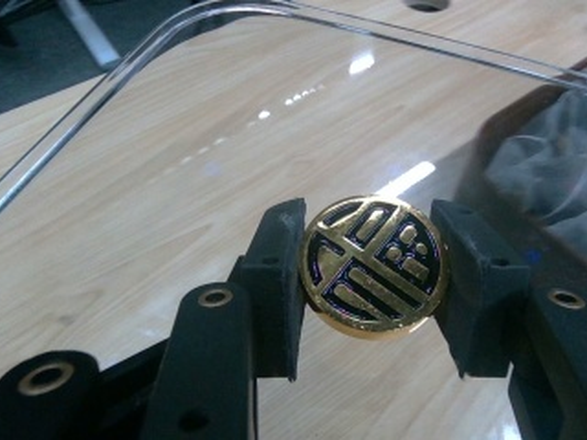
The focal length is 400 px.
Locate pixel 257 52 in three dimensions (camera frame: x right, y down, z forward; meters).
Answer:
(-0.032, -0.153, 0.366)

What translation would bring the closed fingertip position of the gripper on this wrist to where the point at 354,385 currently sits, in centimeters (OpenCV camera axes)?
(1.1, 7.6, 8.7)

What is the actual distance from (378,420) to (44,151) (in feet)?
0.968

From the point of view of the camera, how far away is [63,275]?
24.8 cm

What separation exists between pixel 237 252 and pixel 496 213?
5.84 inches

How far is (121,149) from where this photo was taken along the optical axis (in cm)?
30.7

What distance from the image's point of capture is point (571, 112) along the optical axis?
22.3 centimetres

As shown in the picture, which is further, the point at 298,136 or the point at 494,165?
the point at 298,136

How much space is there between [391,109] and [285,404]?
0.749ft

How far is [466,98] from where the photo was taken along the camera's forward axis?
12.38 inches

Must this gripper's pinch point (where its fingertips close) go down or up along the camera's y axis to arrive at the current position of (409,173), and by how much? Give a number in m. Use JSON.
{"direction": "up", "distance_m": 0.040}

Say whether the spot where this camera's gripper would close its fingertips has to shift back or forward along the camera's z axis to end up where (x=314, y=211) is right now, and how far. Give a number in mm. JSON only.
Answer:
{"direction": "forward", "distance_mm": 150}

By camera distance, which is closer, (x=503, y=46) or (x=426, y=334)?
(x=426, y=334)

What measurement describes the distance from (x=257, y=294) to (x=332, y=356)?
0.149 meters

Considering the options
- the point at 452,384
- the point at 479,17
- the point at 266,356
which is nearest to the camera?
the point at 266,356

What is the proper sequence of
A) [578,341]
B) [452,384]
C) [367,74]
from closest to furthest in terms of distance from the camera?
[578,341] < [452,384] < [367,74]

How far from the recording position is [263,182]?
0.279 m

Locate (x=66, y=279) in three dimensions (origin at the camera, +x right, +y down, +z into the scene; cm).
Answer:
(-13.3, 3.5, 24.7)

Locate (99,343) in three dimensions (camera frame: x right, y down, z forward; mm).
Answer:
(-103, 66, 223)

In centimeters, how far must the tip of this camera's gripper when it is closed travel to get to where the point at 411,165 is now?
18.4

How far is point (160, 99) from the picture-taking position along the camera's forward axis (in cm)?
33.6

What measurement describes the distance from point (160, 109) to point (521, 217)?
0.276 metres

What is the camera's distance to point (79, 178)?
0.960ft

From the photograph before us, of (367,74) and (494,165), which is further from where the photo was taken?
(367,74)

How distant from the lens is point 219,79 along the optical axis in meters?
0.347

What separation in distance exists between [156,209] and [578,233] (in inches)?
9.69

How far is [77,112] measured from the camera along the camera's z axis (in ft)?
1.092
